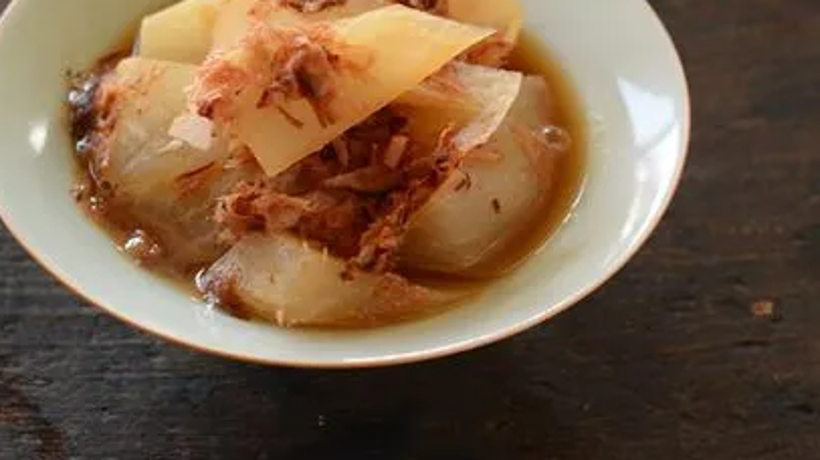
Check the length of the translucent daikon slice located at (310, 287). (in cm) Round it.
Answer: 5 centimetres
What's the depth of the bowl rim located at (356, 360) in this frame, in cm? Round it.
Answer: 41 centimetres
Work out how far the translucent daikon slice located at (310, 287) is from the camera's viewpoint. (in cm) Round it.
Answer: 43 centimetres
